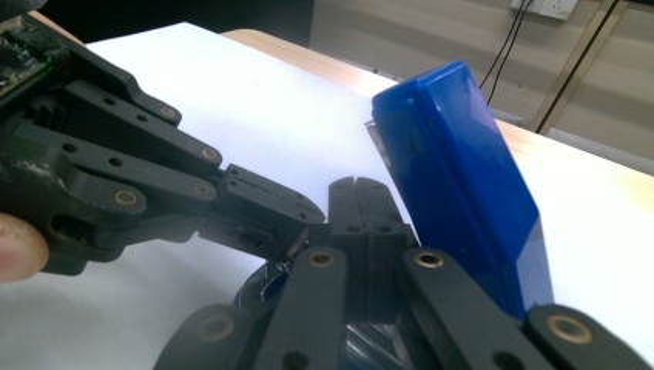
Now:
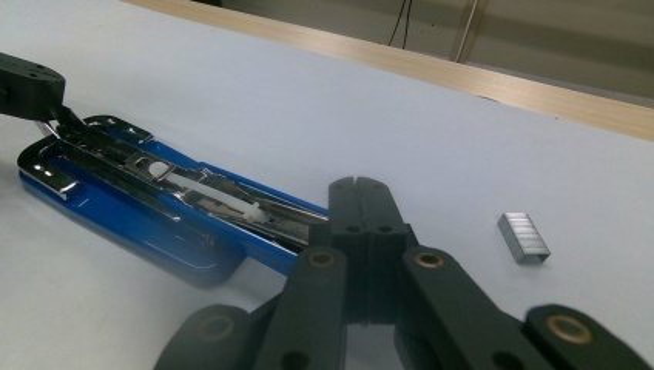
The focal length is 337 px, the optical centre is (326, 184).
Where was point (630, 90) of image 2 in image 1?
out of view
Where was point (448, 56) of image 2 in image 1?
[530, 120]
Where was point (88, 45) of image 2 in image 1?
[251, 108]
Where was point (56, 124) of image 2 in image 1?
moved
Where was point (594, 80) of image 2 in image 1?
out of view
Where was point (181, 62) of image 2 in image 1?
[357, 145]
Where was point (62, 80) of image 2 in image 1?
[320, 214]
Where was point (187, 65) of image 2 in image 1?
[365, 151]
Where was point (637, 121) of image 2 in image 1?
out of view
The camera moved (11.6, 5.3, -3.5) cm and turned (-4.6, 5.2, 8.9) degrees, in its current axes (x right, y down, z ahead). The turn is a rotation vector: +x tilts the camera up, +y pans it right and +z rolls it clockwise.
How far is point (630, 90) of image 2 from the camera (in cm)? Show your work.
In image 1: out of view, so can't triangulate
Depth ≈ 113.5 cm
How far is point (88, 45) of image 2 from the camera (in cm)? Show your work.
In image 1: (251, 108)
Lens distortion: small
With the camera's turn undone = (251, 108) rotated by (4.6, -5.2, -8.9) degrees = (203, 92)
Parallax in x = 203 − 88 = 115 px
Pixels from centre = 203 − 326 = -123 px
Depth = (focal length × move right − pixels from centre × move ahead) ÷ parallax = (337 × 11.6 − (-123) × (-3.5)) ÷ 115 = (3909.2 − 430.5) ÷ 115 = 3478.7 ÷ 115 = 30.2 cm
